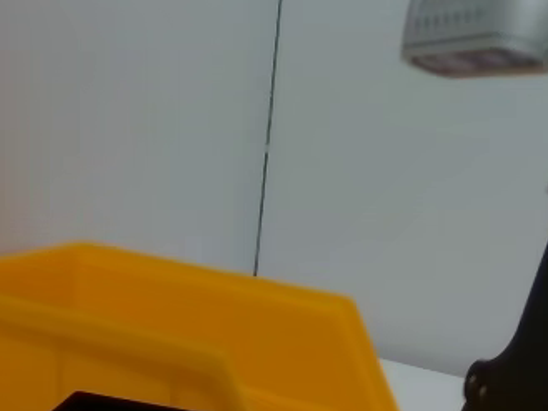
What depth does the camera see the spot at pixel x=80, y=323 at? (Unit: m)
About 0.451 m.
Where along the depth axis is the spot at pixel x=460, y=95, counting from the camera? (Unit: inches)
About 32.8 in.
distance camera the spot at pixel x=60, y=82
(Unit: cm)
About 61.8 cm.
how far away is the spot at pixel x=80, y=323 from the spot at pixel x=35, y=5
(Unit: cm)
About 22.4 cm.
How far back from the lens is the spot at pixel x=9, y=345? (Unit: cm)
About 47.2 cm.
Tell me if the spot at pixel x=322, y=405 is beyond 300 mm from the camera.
Yep.
